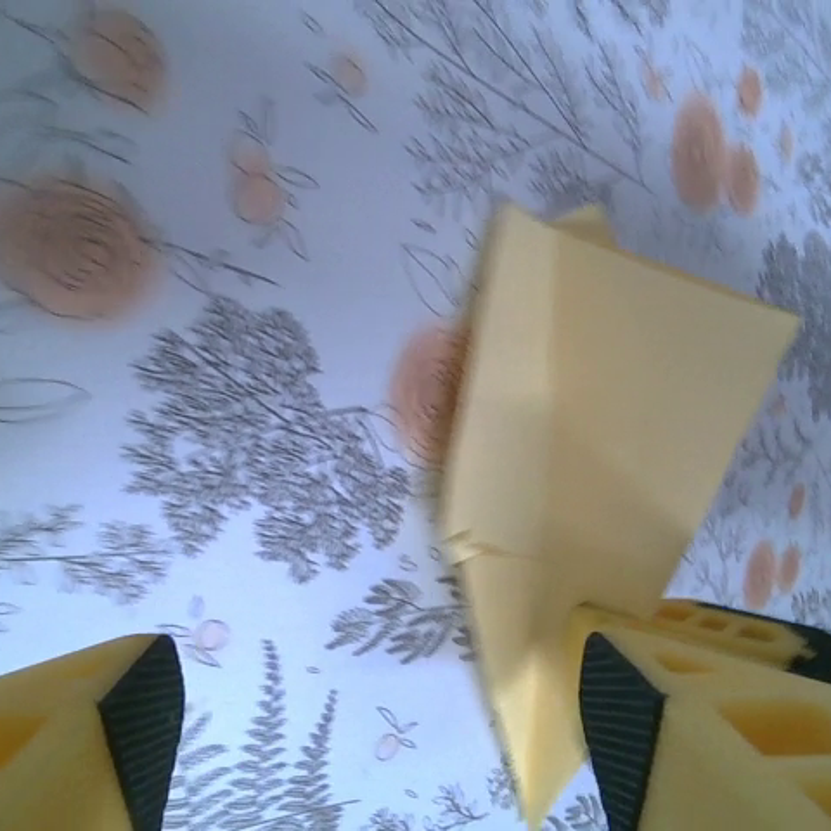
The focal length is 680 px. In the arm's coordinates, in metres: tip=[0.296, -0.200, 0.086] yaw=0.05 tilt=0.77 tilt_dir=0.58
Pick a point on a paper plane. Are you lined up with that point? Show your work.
Paper plane: pixel (589, 435)
Spot straight below the gripper: (168, 551)
Error right in the picture ≈ 0.125 m
Error up in the picture ≈ 0.017 m
Picture right, in the arm's axes = (cos(yaw), sin(yaw)) = (cos(0.05), sin(0.05)) = (0.999, 0.050)
Picture up, in the arm's axes = (-sin(yaw), cos(yaw)) = (-0.050, 0.999)
Move = error right * picture right + error up * picture up = 0.125 * (0.999, 0.050) + 0.017 * (-0.050, 0.999) = (0.124, 0.023) m
New position = tip + move = (0.296, -0.200) + (0.124, 0.023) = (0.420, -0.177) m
Length of the move = sqrt(0.124^2 + 0.023^2) = 0.126 m
Lined up (within 0.02 m)? 0.126 >= 0.02, so no
